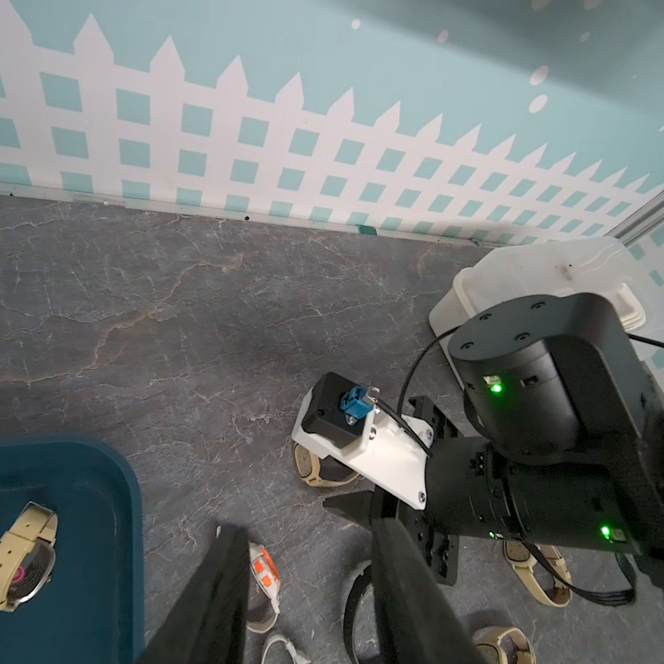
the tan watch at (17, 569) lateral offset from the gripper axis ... Left by 16.8 centimeters.
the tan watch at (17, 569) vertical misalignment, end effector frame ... Down by 12.9 centimeters.
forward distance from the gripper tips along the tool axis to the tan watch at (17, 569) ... 7.7 centimeters.
